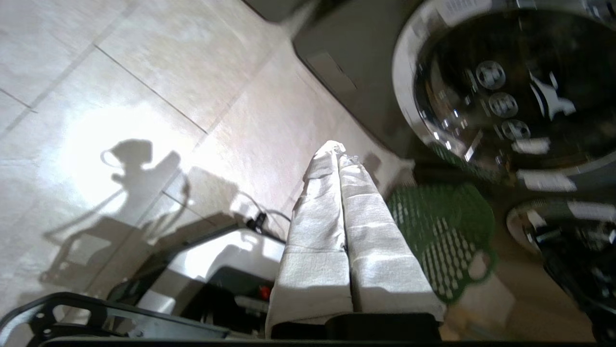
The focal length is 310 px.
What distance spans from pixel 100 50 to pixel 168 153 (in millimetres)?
299

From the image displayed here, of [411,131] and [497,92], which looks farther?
[411,131]

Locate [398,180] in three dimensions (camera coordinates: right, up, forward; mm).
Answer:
(384, -13, 1310)

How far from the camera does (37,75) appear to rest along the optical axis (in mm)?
724

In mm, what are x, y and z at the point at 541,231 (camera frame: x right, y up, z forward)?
(825, -190, 1081)

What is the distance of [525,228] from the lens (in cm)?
112.2

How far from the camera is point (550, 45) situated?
57.2 cm

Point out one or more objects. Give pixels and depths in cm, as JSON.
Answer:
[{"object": "basket", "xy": [442, 241], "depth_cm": 124.4}]

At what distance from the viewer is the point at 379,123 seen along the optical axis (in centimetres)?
110.9

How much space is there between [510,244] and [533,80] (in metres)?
0.874

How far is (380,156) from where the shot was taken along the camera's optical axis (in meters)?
1.258

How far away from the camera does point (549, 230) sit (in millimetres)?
1044

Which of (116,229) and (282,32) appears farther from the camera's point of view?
(282,32)

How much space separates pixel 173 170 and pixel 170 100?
0.640 feet

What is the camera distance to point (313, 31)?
0.916 metres

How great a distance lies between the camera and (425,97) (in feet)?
2.781

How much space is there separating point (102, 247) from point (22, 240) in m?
0.159
